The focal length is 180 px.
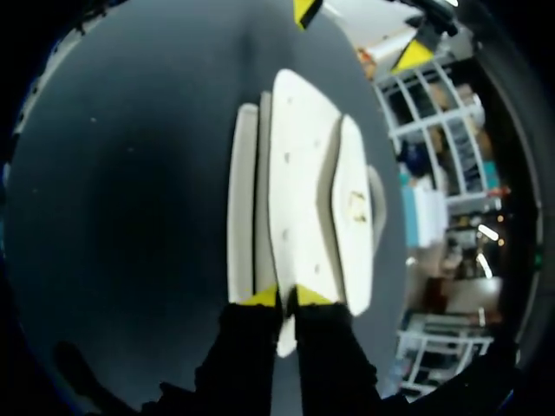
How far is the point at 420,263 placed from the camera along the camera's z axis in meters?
3.13

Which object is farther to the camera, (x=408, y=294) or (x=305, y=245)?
(x=408, y=294)

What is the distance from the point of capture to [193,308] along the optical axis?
113mm

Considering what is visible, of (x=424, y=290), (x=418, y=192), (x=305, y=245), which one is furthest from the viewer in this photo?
(x=424, y=290)

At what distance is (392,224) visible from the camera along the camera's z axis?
1.101 feet

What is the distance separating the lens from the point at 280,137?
0.356 feet

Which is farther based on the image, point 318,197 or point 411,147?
point 411,147

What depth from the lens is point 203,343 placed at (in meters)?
0.11

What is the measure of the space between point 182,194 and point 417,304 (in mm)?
4622

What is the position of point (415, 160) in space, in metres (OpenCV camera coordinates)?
(2.016, -0.863, 2.285)

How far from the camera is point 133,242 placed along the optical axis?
9.3cm

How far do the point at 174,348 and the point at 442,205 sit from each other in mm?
1794

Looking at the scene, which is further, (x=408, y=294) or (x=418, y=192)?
(x=408, y=294)

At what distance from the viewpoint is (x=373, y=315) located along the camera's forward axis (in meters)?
0.27

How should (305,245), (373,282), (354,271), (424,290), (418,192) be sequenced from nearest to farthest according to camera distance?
1. (305,245)
2. (354,271)
3. (373,282)
4. (418,192)
5. (424,290)

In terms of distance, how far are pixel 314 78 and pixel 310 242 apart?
273mm

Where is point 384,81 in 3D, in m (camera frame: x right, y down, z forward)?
(1.956, -2.682, 2.583)

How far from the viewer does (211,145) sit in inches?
5.37

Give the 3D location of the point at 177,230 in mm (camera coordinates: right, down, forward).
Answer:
(-78, 11, 115)

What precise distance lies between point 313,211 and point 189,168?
0.10m

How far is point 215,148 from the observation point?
0.14m

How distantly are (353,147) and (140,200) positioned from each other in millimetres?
191

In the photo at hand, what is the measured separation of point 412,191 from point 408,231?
37.1cm
